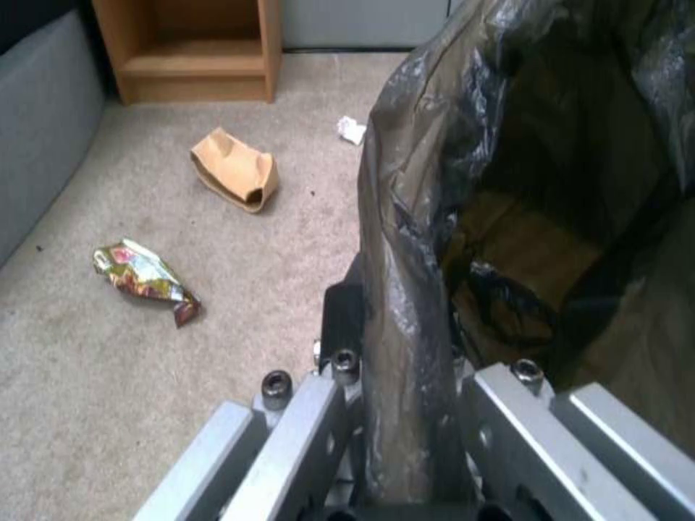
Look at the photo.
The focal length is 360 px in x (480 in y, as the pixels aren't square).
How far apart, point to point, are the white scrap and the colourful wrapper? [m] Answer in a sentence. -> The 3D distance between the white scrap and the colourful wrapper comes to 0.500 m.
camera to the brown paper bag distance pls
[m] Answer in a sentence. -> The brown paper bag is at a depth of 0.690 m.
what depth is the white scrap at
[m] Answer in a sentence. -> The distance from the camera to the white scrap is 0.833 m.
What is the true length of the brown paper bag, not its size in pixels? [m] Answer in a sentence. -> Along its longest axis, the brown paper bag measures 0.180 m.
